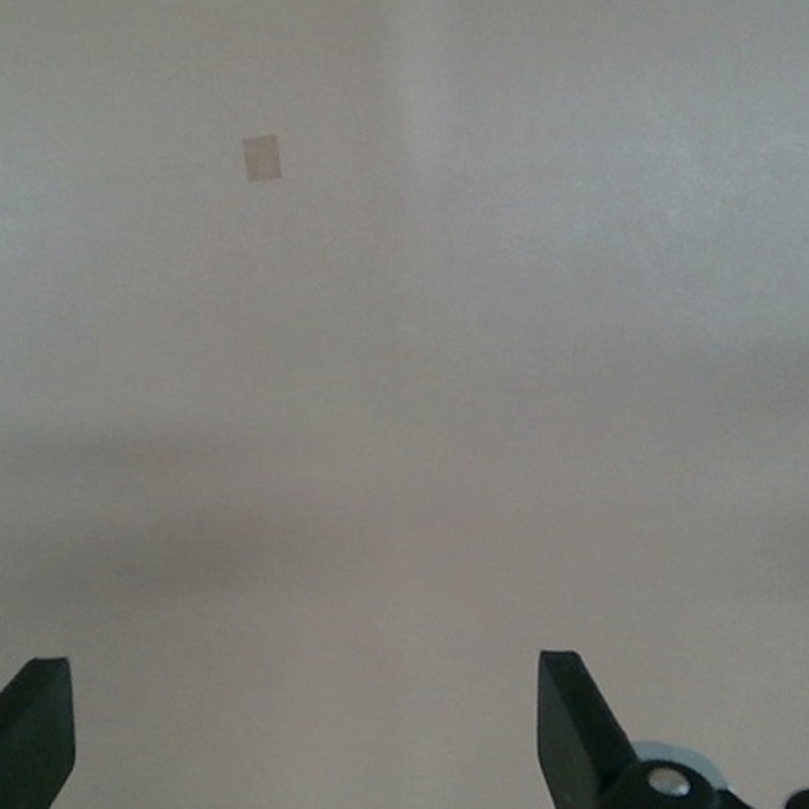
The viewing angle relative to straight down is 8 deg.
